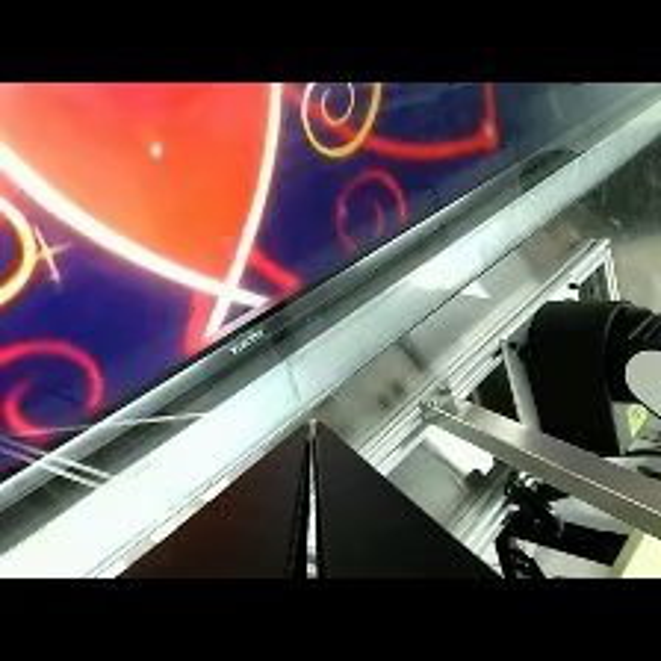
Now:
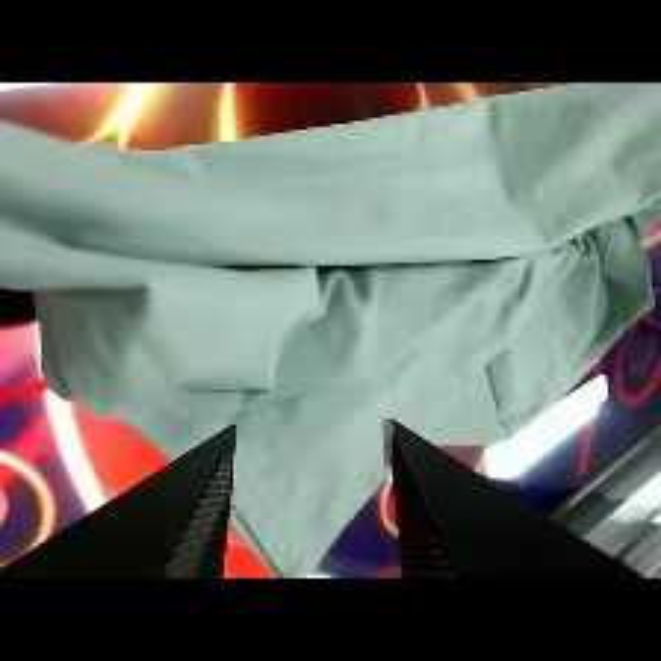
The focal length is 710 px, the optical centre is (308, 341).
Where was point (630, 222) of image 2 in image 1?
out of view
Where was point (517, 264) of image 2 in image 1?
out of view
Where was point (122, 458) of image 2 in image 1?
out of view
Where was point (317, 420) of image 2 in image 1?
out of view
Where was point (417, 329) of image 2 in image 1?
out of view
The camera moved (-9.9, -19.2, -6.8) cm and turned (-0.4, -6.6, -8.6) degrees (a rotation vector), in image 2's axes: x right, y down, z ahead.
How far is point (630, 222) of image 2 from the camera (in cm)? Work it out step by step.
In image 1: out of view, so can't triangulate
Estimated depth: about 53.3 cm
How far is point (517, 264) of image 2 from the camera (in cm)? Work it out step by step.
In image 1: out of view, so can't triangulate
Estimated depth: about 46.6 cm
